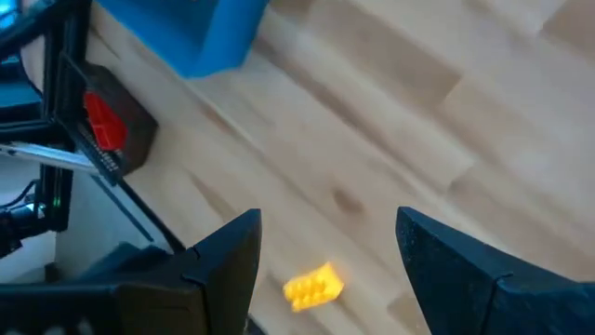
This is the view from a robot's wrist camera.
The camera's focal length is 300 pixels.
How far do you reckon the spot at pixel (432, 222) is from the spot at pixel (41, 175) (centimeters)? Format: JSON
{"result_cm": 77.1}

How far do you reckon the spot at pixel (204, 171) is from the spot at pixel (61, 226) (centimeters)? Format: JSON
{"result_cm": 49.6}

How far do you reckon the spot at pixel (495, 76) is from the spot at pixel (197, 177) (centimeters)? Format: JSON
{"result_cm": 35.0}

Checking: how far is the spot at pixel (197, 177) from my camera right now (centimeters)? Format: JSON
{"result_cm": 40.8}

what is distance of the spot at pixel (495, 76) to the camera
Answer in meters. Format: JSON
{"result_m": 0.220}

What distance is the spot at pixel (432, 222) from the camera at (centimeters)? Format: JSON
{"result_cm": 9.1}

